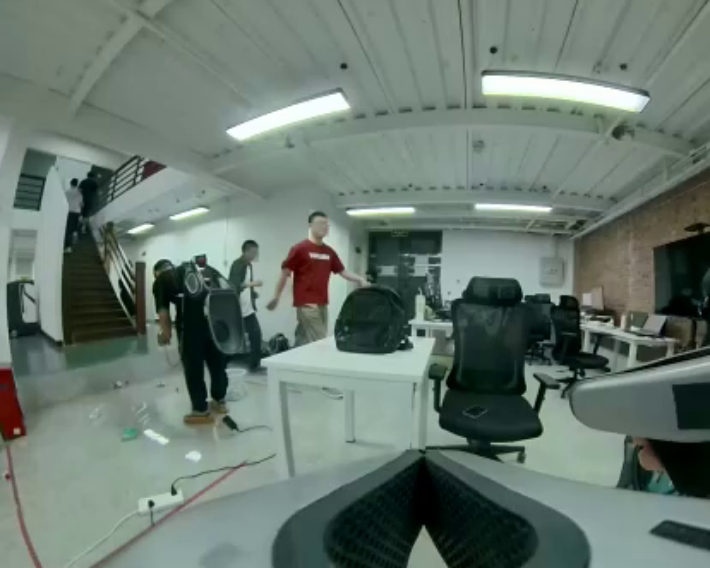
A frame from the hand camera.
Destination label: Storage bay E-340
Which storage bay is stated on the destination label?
E-340

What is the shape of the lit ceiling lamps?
The lit ceiling lamps are long and rectangular.

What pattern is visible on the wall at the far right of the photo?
A brick pattern

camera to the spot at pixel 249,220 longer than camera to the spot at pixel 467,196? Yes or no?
Yes.

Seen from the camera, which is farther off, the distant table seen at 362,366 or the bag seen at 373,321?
The bag is deeper.

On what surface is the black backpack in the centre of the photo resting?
A white table

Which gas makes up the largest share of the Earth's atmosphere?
Nitrogen

